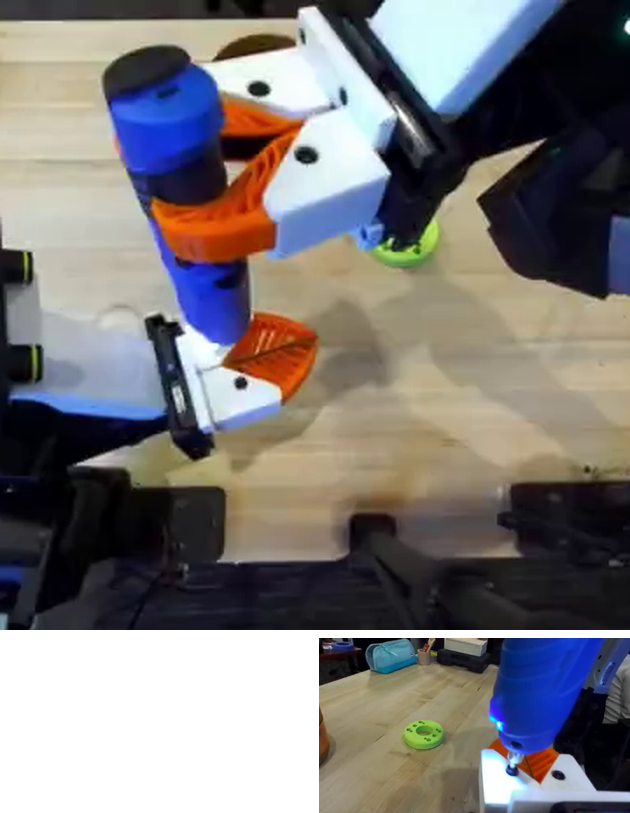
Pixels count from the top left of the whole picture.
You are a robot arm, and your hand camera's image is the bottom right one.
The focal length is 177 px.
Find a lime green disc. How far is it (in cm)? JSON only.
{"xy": [424, 733], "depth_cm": 41.3}
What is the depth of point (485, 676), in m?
0.807
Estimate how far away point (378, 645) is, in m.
0.643
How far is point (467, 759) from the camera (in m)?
0.372
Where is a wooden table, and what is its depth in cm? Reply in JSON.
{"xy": [392, 701], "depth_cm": 51.8}
